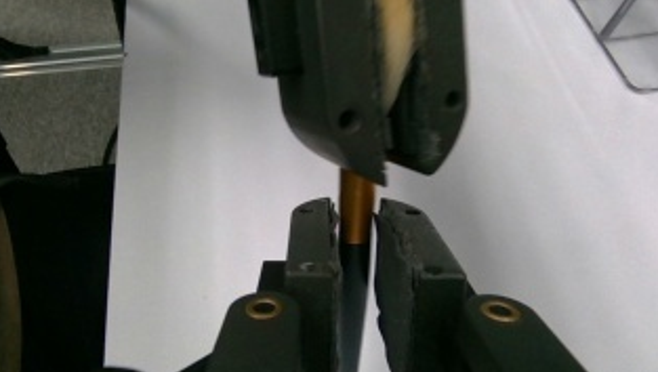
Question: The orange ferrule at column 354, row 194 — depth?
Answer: 9.1 centimeters

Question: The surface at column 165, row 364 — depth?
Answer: 19.2 centimeters

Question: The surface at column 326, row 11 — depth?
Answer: 6.5 centimeters

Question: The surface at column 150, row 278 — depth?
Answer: 21.1 centimeters

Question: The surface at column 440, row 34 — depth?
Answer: 7.0 centimeters

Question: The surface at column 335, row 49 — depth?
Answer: 6.7 centimeters

